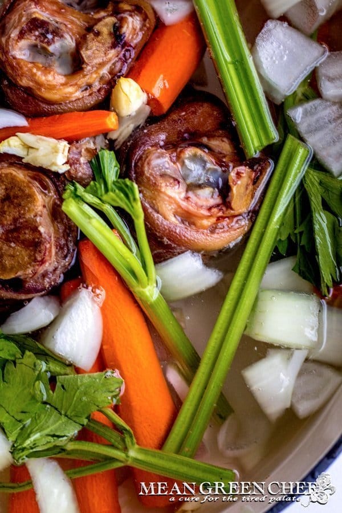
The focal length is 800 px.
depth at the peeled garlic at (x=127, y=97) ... 40.8 centimeters
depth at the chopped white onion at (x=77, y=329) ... 42.0 centimeters
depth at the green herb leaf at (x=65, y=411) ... 38.6 centimeters
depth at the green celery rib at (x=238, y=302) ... 41.9 centimeters
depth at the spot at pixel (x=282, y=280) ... 43.1 centimeters
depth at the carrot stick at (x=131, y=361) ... 42.0 centimeters
